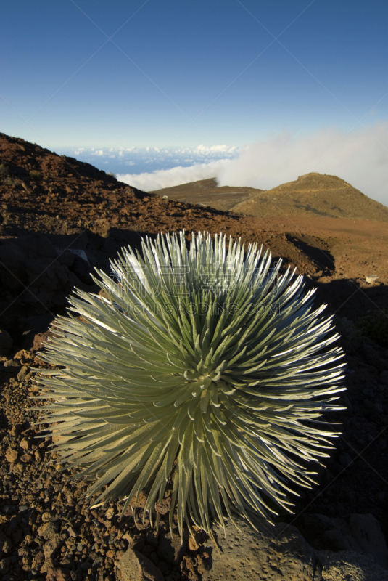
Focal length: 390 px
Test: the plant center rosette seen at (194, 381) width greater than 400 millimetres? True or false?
True
